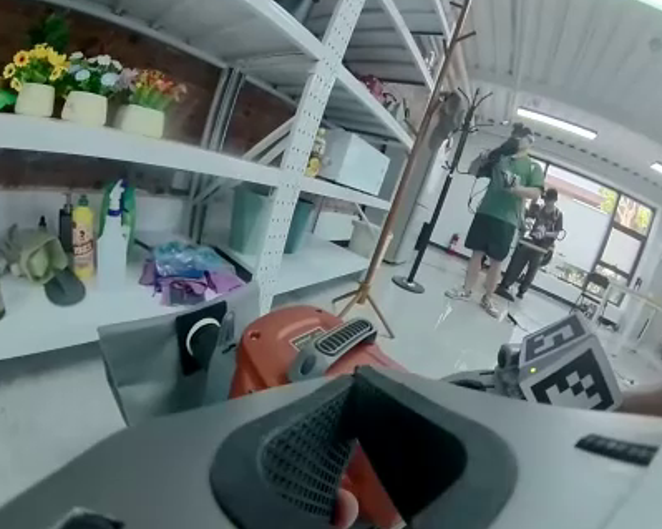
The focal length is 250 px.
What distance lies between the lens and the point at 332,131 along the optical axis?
3.749ft

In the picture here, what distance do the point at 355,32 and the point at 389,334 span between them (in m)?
1.612

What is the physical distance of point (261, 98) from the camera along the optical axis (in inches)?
47.68

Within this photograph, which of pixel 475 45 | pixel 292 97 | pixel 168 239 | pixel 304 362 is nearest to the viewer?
pixel 304 362

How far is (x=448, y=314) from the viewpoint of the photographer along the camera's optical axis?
173.6cm

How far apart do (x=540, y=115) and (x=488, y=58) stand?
1074mm

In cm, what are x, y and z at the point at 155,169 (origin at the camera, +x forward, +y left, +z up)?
(98.2, 80.3, 41.8)

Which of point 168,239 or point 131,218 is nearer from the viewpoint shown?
point 131,218

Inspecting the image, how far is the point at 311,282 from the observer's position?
1.182 metres

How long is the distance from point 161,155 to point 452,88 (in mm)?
3899

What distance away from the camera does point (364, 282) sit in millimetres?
1143

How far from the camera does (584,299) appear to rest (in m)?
3.541

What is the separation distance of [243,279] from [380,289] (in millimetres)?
1053

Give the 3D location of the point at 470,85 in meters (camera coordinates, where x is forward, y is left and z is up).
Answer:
(2.922, -2.056, 2.707)

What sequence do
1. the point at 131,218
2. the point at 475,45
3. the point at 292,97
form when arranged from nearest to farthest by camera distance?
1. the point at 131,218
2. the point at 292,97
3. the point at 475,45

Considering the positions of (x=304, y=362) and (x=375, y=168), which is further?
(x=375, y=168)

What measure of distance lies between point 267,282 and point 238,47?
90.2cm

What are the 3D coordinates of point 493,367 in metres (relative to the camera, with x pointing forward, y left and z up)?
(1.163, -0.877, -0.577)

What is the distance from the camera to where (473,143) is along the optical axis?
430.9 centimetres

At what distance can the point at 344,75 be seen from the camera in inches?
29.88

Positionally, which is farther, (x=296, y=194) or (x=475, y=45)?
(x=475, y=45)

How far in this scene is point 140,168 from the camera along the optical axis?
0.925 metres

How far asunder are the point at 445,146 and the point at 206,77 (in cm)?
219.5
